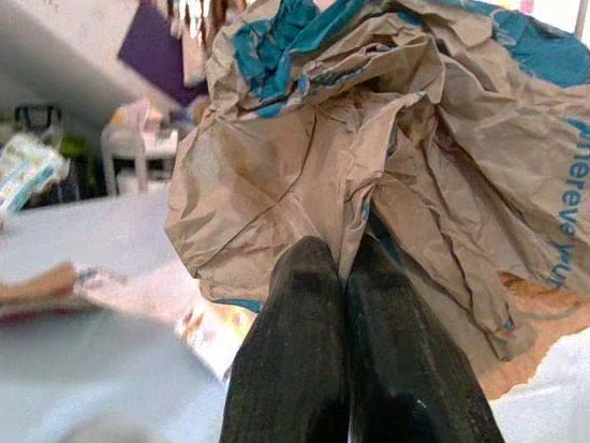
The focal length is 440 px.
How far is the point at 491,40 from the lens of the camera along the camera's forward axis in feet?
0.337

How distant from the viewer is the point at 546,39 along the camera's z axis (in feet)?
0.339

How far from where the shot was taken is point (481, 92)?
9.8 cm

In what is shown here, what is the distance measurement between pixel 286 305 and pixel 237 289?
59 millimetres

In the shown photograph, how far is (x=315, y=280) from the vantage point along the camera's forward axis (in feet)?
0.232

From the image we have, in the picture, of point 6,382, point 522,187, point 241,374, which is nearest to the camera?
point 241,374

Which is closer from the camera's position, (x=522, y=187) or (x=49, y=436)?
(x=522, y=187)

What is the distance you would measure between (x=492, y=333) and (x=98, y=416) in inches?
7.35

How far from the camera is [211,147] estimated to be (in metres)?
0.126

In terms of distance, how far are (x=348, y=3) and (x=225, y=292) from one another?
3.17 inches

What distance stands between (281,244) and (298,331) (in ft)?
0.194

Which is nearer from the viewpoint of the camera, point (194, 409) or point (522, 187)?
point (522, 187)

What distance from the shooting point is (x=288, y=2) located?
0.106 metres

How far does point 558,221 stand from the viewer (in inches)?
3.86

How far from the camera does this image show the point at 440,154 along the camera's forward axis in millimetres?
108

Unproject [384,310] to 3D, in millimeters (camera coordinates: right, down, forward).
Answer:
(13, 13, 66)

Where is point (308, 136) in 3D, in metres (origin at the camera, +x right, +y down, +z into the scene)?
(0.003, -0.022, 0.116)

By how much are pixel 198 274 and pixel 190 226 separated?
1.4 centimetres

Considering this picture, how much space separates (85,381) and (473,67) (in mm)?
240

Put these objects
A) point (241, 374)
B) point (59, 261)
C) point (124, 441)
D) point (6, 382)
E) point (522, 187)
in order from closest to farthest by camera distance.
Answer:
point (241, 374), point (522, 187), point (124, 441), point (6, 382), point (59, 261)

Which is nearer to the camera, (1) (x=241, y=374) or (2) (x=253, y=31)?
(1) (x=241, y=374)

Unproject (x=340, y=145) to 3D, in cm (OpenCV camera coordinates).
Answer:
(1.1, -1.8, 10.6)

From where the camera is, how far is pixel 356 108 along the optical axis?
10.5 cm
